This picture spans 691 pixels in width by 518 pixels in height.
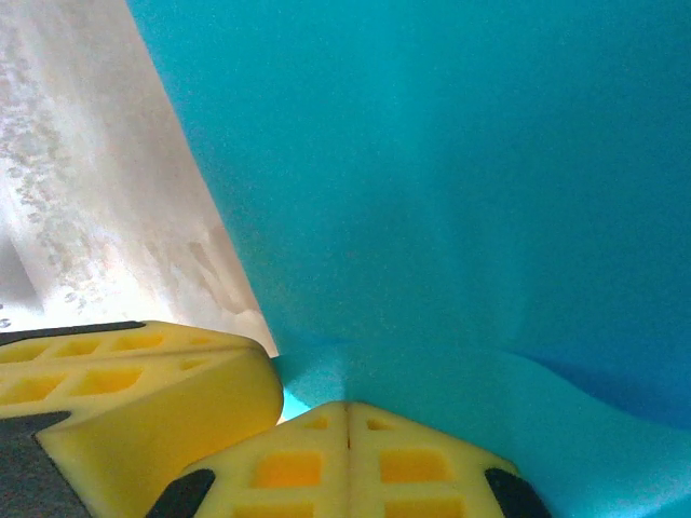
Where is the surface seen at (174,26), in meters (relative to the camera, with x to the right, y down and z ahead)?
(-0.034, -0.047, 0.084)

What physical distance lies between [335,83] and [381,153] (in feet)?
0.04

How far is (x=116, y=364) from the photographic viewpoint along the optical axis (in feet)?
0.26

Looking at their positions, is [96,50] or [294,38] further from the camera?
[96,50]

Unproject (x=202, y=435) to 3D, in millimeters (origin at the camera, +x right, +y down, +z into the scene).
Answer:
(-25, 30, 75)

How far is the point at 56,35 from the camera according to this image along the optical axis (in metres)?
0.13

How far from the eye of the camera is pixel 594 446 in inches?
2.11

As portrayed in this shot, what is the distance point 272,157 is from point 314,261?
21 millimetres

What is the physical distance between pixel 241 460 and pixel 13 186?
36.6cm

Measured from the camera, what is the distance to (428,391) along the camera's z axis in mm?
72

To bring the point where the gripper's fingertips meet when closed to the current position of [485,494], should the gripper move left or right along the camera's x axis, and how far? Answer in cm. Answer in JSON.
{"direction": "right", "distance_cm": 1.8}

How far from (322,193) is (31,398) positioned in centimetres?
6.4

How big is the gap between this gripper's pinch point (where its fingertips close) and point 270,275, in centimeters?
3.7

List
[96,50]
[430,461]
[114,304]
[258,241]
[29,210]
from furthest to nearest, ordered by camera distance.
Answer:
[29,210] → [114,304] → [96,50] → [258,241] → [430,461]

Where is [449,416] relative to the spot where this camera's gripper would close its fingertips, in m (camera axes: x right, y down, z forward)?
(0.017, -0.010, -0.022)

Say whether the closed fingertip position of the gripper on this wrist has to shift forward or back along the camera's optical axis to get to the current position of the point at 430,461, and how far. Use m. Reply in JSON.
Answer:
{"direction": "back", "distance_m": 0.024}

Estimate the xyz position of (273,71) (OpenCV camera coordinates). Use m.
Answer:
(-0.012, -0.031, 0.068)

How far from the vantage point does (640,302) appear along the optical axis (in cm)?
4.3

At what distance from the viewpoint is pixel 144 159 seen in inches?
4.80

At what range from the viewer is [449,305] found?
0.205ft

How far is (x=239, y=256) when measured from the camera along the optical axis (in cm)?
10.3

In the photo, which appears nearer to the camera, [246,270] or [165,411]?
[165,411]

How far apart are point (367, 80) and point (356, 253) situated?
0.03 meters

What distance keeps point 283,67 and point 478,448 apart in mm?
69

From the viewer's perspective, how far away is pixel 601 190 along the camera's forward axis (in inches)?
1.64

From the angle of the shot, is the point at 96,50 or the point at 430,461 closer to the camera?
the point at 430,461

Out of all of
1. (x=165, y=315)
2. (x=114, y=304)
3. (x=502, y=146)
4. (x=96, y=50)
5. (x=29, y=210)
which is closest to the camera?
(x=502, y=146)
